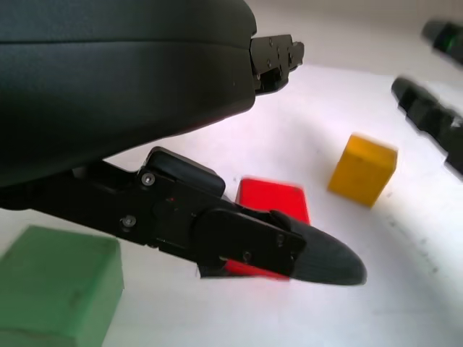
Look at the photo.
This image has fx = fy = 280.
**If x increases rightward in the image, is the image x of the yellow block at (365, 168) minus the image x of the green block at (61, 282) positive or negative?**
positive

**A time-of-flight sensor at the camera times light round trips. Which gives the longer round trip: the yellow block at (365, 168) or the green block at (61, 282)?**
the yellow block

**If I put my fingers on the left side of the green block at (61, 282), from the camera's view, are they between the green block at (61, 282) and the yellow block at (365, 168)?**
no

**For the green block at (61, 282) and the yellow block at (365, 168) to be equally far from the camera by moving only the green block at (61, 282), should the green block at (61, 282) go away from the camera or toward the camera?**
away from the camera

